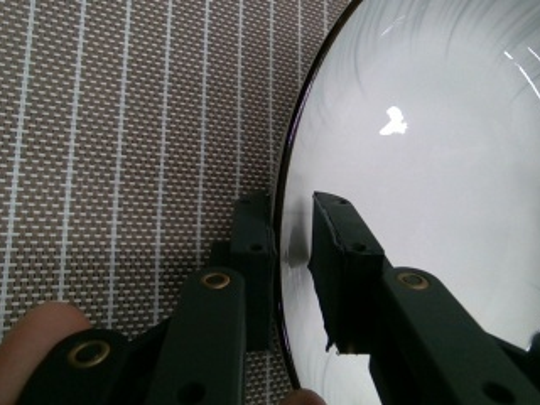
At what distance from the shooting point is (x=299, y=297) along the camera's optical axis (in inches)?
3.84

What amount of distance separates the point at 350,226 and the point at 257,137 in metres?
0.058

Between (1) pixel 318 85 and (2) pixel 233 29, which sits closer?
(1) pixel 318 85

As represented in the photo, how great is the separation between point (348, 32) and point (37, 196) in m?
0.095

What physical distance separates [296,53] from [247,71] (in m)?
0.024

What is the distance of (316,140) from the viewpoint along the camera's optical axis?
111 millimetres

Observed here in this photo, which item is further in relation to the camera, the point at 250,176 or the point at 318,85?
the point at 250,176

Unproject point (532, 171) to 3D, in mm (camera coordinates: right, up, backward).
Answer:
(123, 15, -174)

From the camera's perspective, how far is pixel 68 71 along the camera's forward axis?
0.102 metres

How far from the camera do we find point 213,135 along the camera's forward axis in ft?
0.398

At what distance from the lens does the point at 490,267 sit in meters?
0.169

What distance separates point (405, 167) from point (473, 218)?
50mm

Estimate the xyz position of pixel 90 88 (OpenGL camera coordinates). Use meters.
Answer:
(-0.052, 0.033, -0.104)

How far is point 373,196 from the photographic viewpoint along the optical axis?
130 millimetres

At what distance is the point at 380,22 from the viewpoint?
0.111 metres

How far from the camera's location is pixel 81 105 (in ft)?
0.337

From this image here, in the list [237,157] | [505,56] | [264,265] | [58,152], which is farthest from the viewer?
[505,56]
